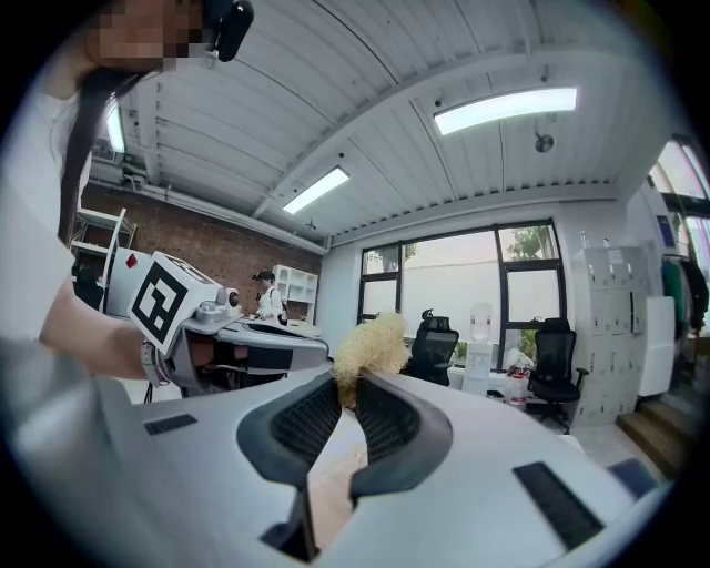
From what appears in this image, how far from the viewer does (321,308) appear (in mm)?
3751

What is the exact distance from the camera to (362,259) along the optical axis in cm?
357.6

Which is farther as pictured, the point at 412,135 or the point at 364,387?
the point at 412,135

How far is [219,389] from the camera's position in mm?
114

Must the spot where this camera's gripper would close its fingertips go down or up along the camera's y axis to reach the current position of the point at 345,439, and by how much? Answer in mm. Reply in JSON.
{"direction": "down", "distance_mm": 329}

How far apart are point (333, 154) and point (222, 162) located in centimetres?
149.4

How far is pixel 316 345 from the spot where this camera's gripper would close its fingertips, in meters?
0.054

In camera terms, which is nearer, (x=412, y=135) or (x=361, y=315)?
(x=412, y=135)

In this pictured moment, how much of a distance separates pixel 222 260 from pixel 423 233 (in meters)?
3.492

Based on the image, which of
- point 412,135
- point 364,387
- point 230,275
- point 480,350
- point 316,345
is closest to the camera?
point 364,387

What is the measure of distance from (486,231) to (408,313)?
184.4cm

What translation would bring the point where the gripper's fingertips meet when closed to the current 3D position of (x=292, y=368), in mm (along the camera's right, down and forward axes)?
(-45, 21, 31)

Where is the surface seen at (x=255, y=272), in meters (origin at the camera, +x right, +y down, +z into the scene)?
(-1.782, -0.279, 2.905)

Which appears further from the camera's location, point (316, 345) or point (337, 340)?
point (337, 340)

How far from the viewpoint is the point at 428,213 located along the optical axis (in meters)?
2.394

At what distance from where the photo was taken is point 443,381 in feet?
4.444

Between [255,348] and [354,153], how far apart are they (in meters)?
2.160

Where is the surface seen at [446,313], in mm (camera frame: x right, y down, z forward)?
(1492, 409, 2379)

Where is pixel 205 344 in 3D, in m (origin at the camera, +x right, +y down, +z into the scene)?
(-0.115, 0.046, 0.105)

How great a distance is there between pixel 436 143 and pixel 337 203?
168.7 cm

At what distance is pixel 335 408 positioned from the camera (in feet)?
0.314

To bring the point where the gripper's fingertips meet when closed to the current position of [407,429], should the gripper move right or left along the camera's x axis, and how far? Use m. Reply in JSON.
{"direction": "right", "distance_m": 0.031}

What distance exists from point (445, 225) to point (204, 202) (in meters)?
3.827

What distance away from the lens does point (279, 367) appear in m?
0.133

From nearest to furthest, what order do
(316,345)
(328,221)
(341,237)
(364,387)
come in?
1. (364,387)
2. (316,345)
3. (328,221)
4. (341,237)

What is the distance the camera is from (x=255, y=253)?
290.9cm

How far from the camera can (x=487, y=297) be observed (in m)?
2.014
